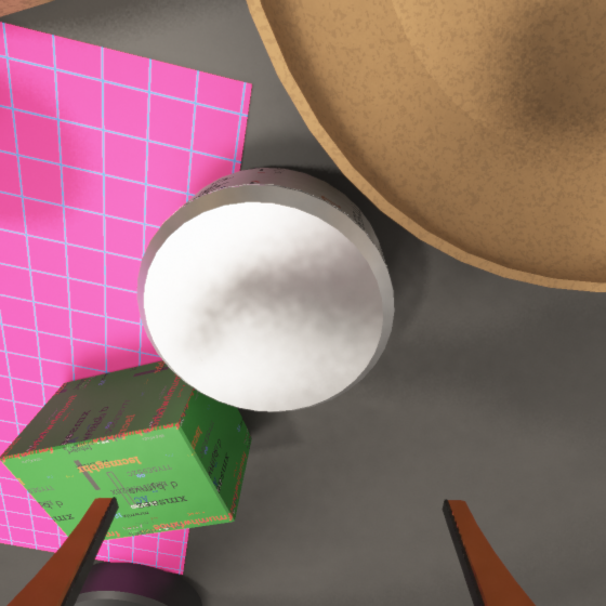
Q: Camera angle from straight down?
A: 28 degrees.
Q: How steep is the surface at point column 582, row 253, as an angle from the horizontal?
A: 47 degrees.
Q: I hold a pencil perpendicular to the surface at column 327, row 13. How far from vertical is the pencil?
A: 32 degrees.
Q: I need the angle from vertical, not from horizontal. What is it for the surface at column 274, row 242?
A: 90 degrees.
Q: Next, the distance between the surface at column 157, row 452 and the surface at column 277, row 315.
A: 7 cm.
